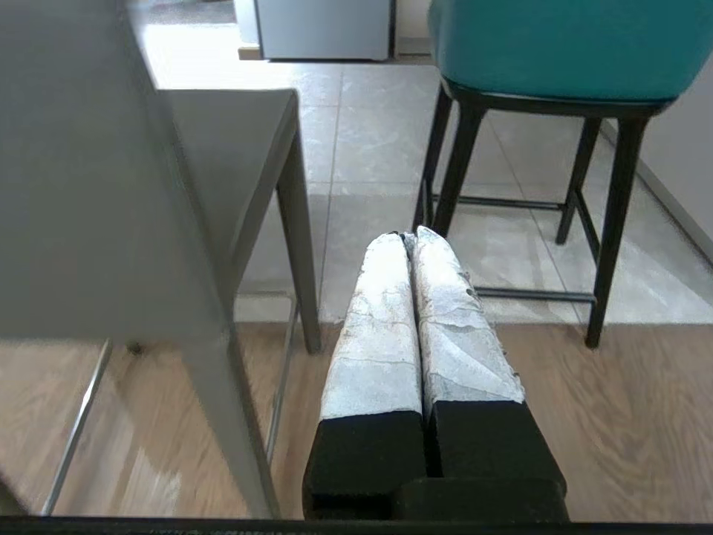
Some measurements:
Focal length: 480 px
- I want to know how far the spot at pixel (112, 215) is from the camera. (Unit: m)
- 0.279 m
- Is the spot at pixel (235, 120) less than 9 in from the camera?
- no
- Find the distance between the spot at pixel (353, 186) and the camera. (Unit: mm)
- 1517 mm
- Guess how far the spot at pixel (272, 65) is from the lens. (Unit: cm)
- 230.9 cm
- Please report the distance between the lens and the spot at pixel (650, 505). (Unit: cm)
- 77.5 cm
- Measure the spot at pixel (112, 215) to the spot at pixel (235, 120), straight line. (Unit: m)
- 0.318 m
